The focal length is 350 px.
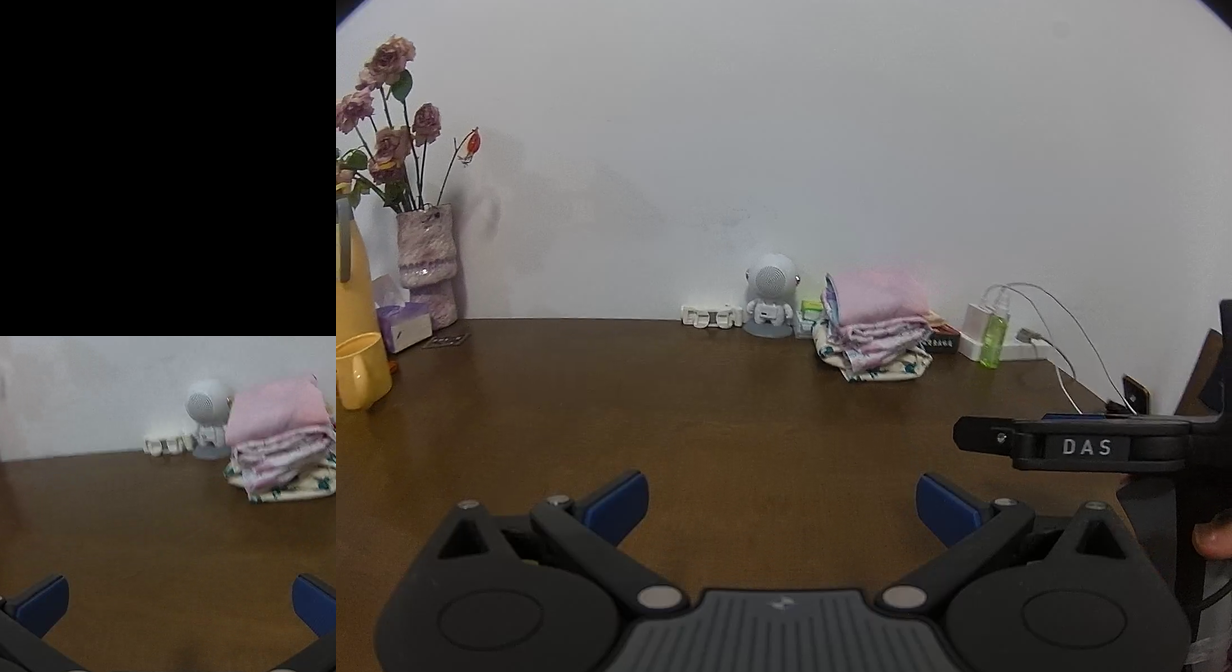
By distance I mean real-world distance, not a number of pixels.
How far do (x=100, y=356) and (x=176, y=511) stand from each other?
1.345 feet

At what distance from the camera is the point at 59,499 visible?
57.8 centimetres

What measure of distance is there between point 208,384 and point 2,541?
413 mm

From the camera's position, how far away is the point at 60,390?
0.753 m

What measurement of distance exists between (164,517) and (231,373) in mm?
313

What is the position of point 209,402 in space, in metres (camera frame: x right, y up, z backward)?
(0.068, 0.168, -0.564)

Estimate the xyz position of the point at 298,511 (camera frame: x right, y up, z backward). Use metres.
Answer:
(0.154, -0.009, -0.399)

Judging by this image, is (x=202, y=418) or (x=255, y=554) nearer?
(x=255, y=554)

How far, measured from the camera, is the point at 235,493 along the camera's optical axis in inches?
18.56

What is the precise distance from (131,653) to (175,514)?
8.68 inches

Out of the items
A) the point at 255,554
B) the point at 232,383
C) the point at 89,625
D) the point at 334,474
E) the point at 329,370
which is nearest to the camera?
the point at 89,625

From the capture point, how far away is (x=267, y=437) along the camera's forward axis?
402 millimetres

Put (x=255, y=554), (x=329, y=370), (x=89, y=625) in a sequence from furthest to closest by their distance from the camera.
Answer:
(x=329, y=370), (x=255, y=554), (x=89, y=625)

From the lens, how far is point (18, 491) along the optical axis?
2.178ft

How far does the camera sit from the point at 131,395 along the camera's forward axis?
2.273ft

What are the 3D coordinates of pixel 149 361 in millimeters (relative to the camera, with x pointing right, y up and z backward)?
(-36, 275, -644)

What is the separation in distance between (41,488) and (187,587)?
431 millimetres

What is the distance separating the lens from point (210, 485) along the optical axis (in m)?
0.513

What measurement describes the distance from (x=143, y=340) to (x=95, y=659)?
0.571m

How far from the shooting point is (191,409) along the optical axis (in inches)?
23.14

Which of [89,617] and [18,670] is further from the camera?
[89,617]

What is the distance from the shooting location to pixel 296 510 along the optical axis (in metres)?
0.403

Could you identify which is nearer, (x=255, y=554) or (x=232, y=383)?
(x=255, y=554)
